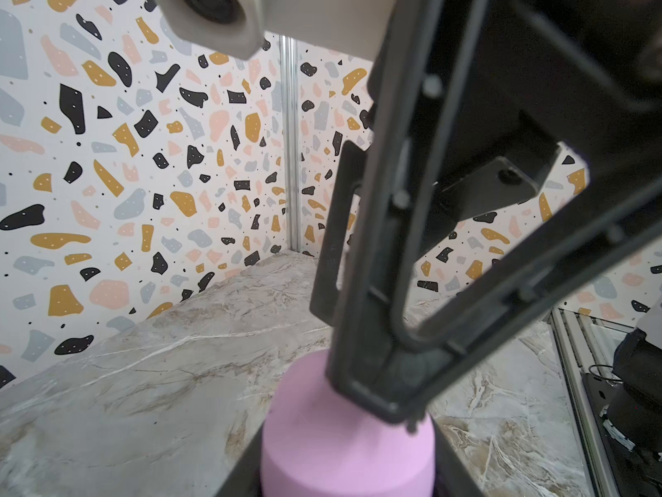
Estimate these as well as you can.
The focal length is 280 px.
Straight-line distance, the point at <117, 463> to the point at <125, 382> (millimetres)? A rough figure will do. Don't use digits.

one hundred twenty-six millimetres

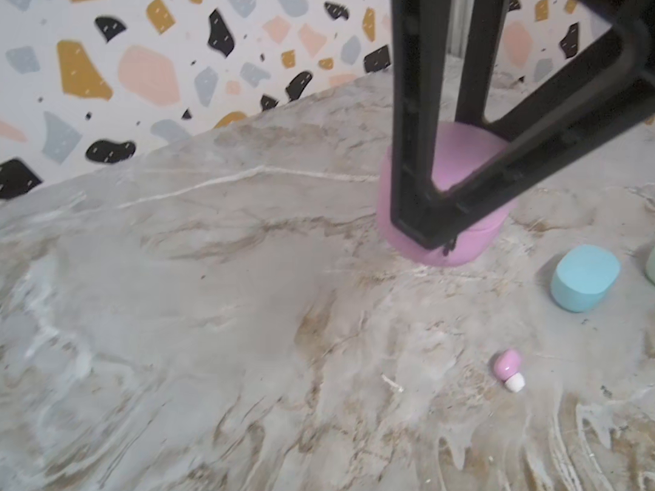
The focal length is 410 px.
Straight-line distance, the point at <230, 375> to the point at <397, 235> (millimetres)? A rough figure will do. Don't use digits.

two hundred two millimetres

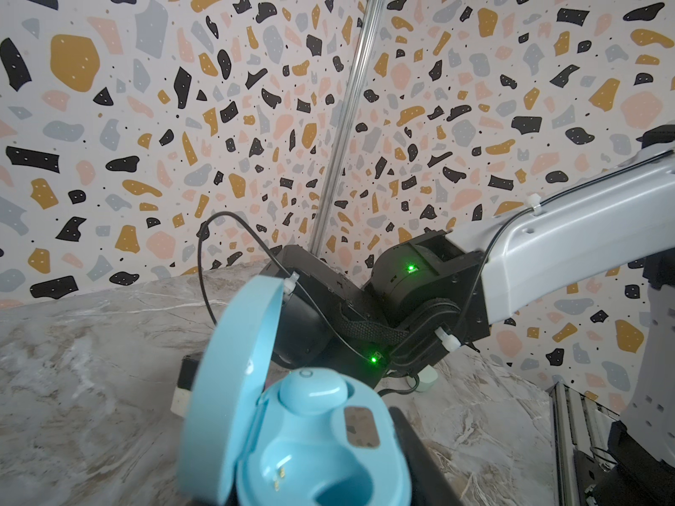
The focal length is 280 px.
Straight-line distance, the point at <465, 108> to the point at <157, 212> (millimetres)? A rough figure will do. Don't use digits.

seven hundred twenty-nine millimetres

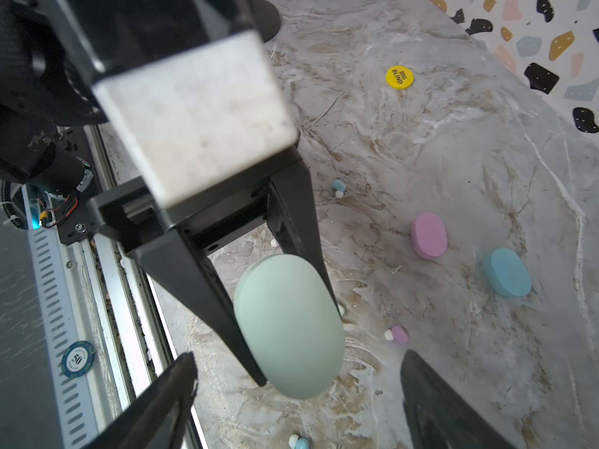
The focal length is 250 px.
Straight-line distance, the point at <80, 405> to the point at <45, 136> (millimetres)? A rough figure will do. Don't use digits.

three hundred seventeen millimetres

